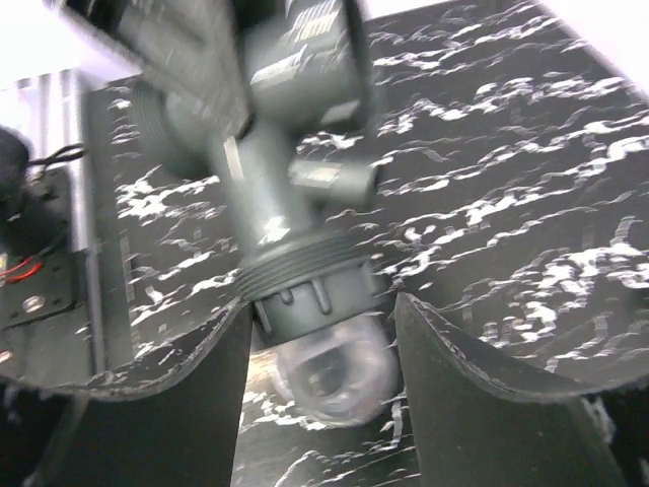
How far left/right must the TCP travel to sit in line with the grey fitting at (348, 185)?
right 1.0 centimeters
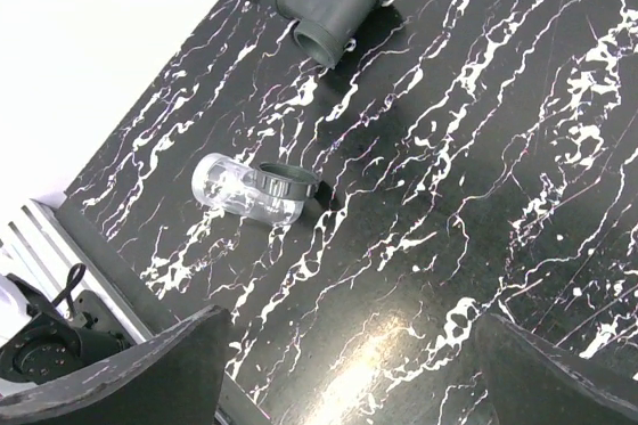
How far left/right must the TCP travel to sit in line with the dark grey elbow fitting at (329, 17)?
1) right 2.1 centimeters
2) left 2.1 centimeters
2
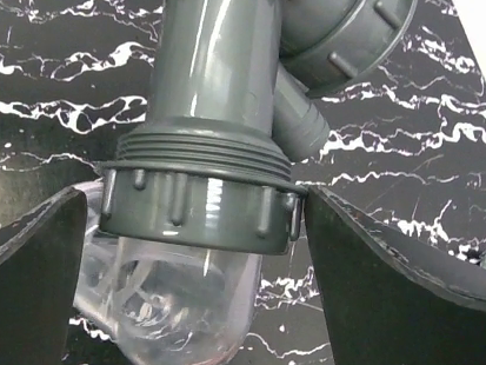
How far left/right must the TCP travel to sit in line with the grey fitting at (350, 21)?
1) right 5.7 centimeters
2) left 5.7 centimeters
1
